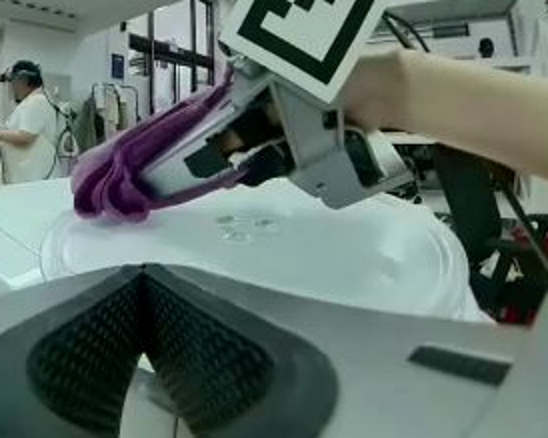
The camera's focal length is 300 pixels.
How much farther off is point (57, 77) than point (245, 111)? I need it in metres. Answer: 2.77 m
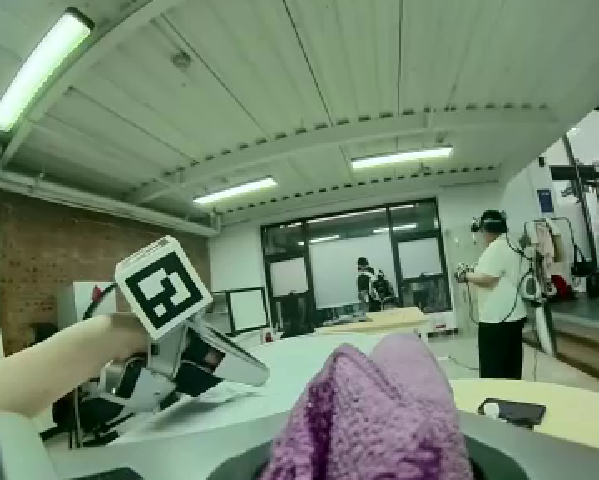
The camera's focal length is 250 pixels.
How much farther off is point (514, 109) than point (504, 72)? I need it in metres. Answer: 0.44 m
